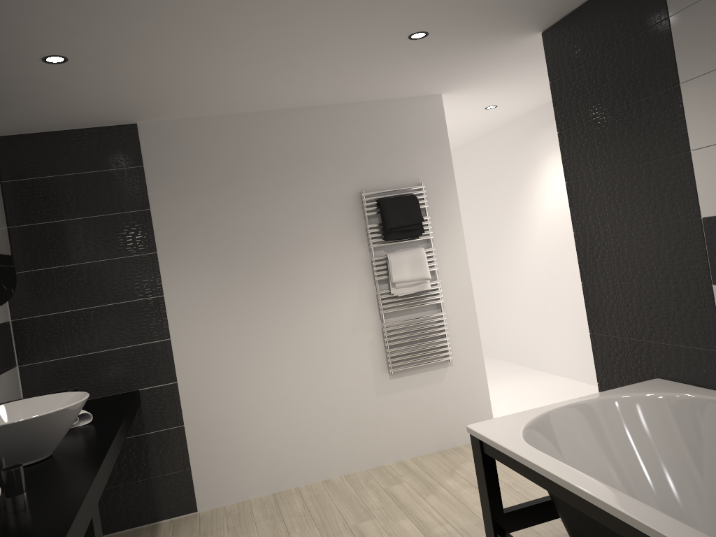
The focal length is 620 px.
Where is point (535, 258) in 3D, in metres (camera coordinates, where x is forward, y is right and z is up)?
(6.09, 1.74, -0.10)

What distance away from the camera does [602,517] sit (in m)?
1.82

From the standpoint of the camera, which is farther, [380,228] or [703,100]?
[380,228]

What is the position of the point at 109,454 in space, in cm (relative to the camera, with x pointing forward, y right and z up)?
(254, -102, -84)

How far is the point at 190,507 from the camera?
3.95 metres

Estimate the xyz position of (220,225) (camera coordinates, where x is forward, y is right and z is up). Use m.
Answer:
(4.08, -0.90, 0.15)

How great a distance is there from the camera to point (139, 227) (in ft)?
13.0

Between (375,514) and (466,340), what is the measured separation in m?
1.45

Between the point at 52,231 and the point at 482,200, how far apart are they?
4584 mm

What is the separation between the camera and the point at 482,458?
2587 mm

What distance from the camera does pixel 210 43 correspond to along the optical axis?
9.22 feet

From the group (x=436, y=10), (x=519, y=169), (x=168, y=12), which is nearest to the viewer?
(x=168, y=12)

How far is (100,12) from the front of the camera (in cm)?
233

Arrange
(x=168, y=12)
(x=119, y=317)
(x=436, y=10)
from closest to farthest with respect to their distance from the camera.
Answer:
(x=168, y=12) < (x=436, y=10) < (x=119, y=317)

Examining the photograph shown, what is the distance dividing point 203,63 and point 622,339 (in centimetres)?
252

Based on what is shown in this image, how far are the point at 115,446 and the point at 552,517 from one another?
1.92 m

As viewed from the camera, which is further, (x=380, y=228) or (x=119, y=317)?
(x=380, y=228)

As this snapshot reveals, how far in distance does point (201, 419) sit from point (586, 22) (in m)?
3.22

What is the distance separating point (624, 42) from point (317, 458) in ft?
10.1

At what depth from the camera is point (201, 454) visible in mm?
3983

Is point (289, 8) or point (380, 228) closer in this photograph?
point (289, 8)

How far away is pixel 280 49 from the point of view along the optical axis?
3.05 m

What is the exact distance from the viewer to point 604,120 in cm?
303
